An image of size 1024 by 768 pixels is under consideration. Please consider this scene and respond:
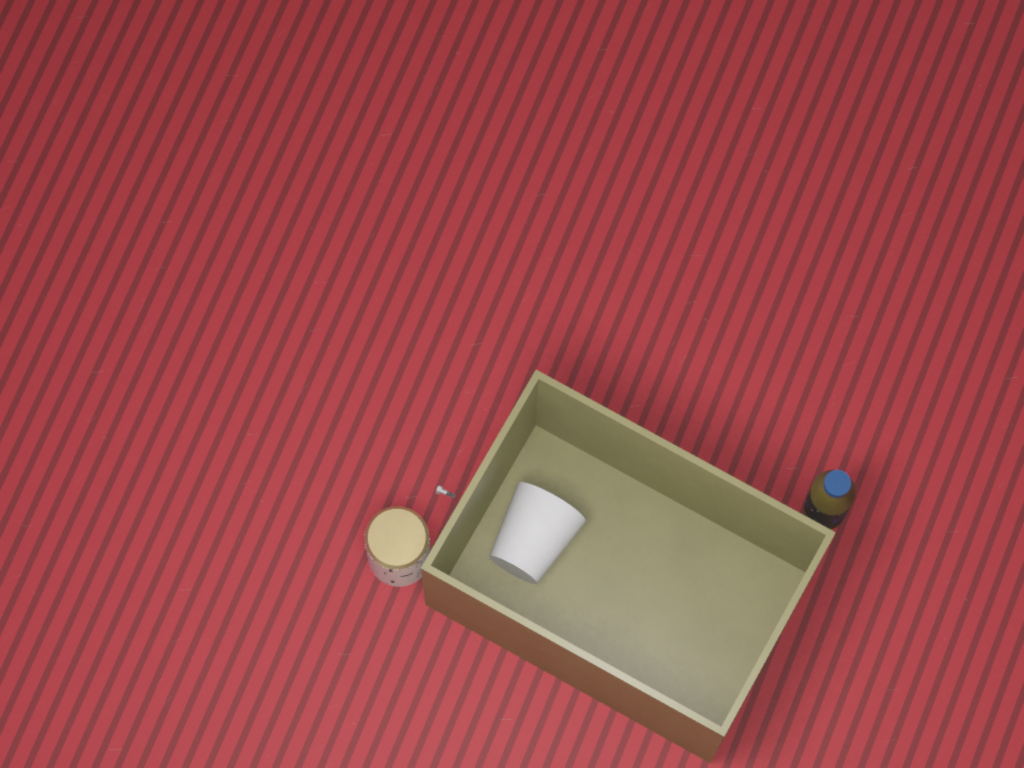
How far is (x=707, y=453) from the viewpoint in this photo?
365.6 centimetres

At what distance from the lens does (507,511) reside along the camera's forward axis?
3575 mm

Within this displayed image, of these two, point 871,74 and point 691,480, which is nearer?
point 691,480

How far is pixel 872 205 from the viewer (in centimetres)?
373.6

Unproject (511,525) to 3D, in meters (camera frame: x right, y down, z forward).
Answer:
(-0.001, 0.163, 3.553)

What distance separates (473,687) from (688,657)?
253 millimetres

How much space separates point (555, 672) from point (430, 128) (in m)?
0.692

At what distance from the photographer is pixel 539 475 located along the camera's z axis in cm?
364.5

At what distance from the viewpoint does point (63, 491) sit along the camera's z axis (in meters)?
3.639

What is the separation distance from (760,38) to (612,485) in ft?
1.952

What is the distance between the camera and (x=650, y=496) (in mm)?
3639

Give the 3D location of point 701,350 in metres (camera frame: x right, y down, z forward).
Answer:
(0.227, -0.040, 3.688)

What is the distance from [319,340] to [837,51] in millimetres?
731

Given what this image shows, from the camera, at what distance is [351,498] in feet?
11.940

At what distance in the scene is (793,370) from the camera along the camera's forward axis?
12.082ft

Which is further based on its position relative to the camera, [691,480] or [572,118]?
[572,118]
